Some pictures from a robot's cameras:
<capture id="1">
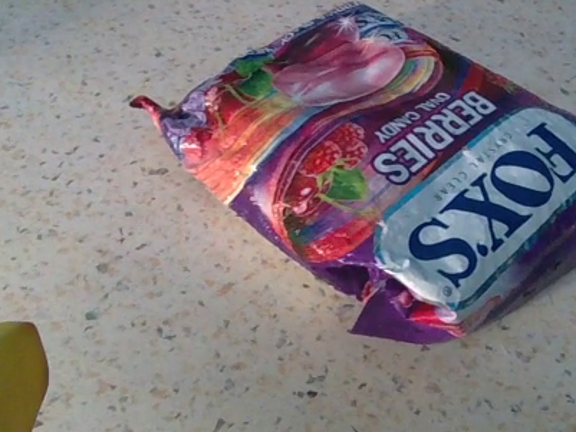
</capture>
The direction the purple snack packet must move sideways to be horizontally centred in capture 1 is left.
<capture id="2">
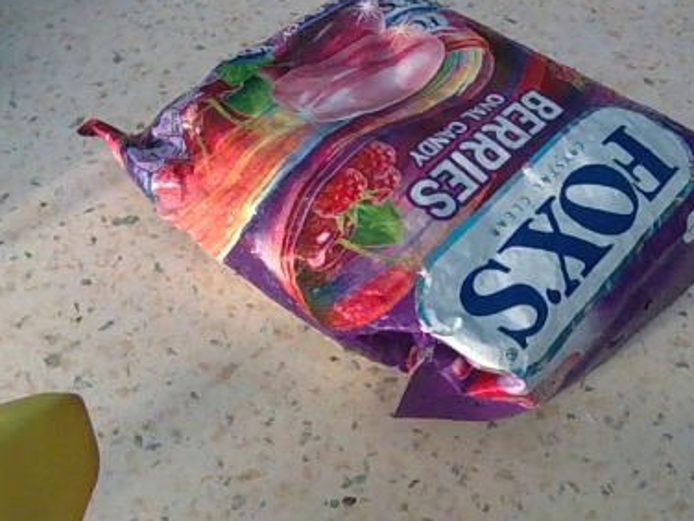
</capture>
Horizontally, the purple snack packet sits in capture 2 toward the right.
